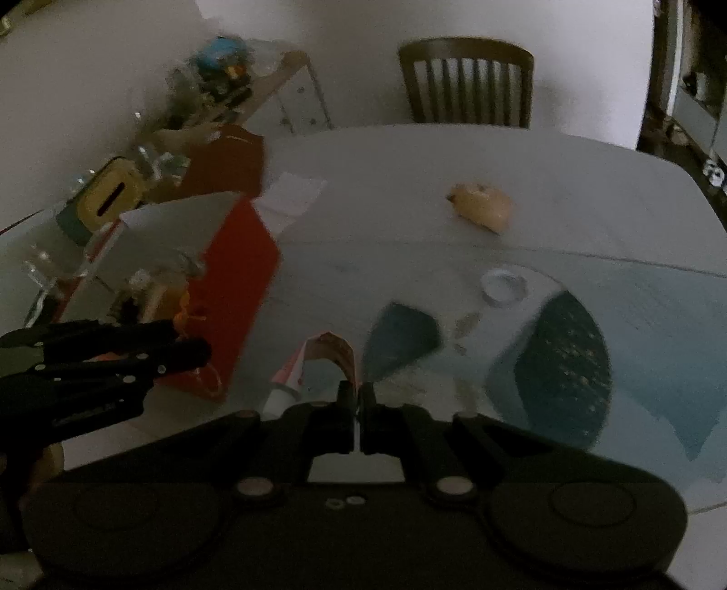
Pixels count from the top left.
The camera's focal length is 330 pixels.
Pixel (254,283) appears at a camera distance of 0.357 meters.
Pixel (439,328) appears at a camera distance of 0.302 meters.
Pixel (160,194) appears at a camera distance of 0.538 meters.
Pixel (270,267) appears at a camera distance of 0.383 meters.
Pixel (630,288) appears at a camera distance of 0.266 meters.
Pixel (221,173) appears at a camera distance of 0.507 meters.
